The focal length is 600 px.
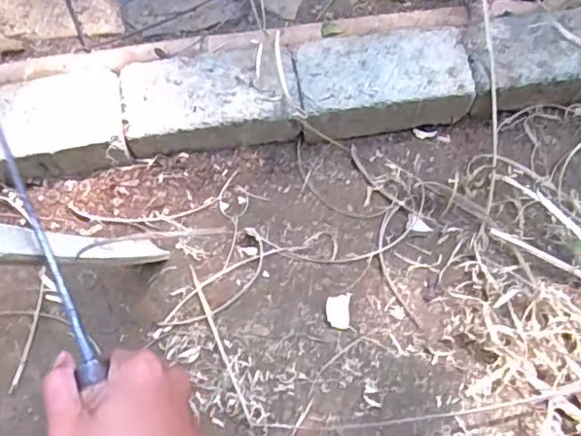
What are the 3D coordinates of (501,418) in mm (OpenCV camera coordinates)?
(220, 210, 626)

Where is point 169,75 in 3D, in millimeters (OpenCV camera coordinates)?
(-146, -172, 723)

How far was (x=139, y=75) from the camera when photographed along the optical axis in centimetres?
73.1

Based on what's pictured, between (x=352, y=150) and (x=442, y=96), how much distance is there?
0.126 m

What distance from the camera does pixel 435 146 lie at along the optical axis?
0.760m

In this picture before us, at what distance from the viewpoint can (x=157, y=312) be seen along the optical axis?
2.232 ft

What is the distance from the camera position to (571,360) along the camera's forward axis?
2.054ft

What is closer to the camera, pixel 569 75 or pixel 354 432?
pixel 354 432

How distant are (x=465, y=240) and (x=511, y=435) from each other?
219 millimetres

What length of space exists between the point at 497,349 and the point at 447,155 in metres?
0.252

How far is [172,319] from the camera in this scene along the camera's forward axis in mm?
676

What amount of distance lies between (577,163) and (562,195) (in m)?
0.063

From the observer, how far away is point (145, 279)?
69.2 cm

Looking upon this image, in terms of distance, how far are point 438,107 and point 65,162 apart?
450mm

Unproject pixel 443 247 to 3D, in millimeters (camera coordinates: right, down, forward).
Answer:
(181, 35, 711)

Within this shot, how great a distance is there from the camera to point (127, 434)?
12.14 inches

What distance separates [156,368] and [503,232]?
50.1cm

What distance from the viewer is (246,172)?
742mm

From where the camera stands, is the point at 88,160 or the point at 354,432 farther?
the point at 88,160

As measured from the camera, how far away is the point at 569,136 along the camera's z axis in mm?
755

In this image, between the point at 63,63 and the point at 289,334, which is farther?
the point at 63,63
